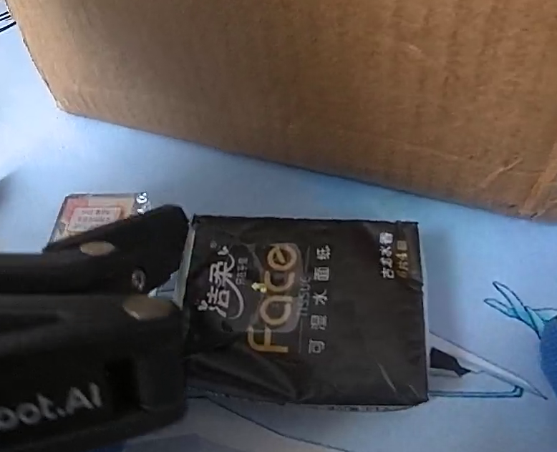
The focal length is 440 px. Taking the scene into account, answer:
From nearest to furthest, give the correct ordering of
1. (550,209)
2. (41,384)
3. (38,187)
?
(41,384) < (550,209) < (38,187)

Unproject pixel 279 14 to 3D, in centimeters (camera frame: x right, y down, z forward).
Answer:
(-0.1, -4.8, 9.3)

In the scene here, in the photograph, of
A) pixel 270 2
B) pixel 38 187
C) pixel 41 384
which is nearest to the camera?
pixel 41 384

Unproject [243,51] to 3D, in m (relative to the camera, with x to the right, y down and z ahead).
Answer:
(-0.010, -0.045, 0.108)

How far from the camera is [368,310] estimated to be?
0.10m

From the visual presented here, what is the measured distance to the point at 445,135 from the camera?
0.10m

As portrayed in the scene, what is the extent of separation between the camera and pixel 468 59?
0.267 ft

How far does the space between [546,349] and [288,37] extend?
101 mm

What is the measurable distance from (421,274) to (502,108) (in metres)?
0.05

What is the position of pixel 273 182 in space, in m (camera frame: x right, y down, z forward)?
(-0.002, -0.015, 0.150)

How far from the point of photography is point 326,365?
97 millimetres

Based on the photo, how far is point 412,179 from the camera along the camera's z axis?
0.410 ft

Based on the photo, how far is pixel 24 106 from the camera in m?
0.20

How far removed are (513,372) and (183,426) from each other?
0.297 ft

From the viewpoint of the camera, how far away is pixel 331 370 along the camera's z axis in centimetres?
9.6

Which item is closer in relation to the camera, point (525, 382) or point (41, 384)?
point (41, 384)

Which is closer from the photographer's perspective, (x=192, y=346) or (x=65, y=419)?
(x=65, y=419)

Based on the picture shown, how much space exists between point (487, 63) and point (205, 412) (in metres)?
0.11

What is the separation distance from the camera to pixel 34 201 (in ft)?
0.53

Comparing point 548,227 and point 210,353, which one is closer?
point 210,353

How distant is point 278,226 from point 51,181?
0.11 meters

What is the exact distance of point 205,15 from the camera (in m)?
0.10

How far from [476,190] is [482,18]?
0.186ft
